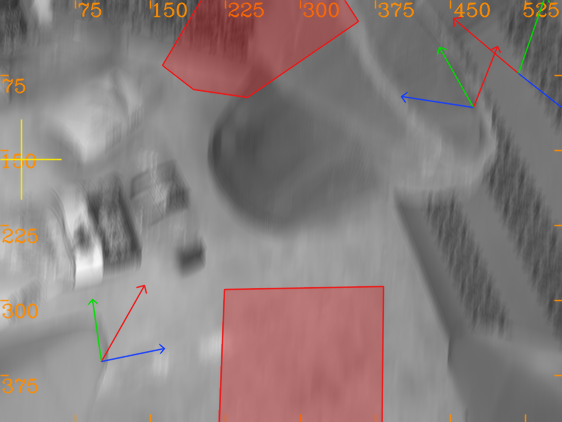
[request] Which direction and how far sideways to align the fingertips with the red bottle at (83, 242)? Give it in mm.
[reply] 173 millimetres left or so.
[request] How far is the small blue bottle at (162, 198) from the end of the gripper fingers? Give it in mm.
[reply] The small blue bottle at (162, 198) is 315 millimetres away.
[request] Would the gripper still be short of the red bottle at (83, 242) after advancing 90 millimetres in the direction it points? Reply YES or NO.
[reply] YES.
